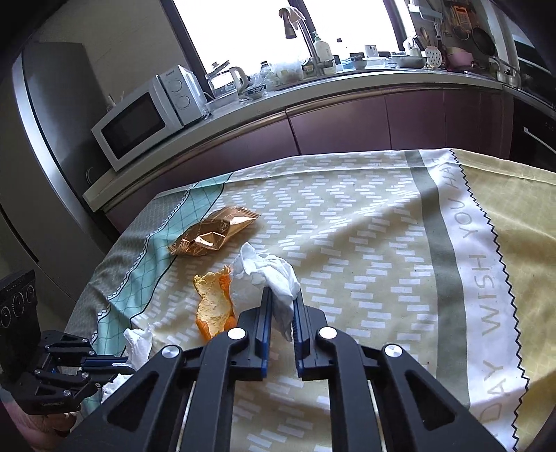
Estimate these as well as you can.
orange peel in frame: true
the surface at (238, 214) / the surface at (222, 339) distance (cm): 19
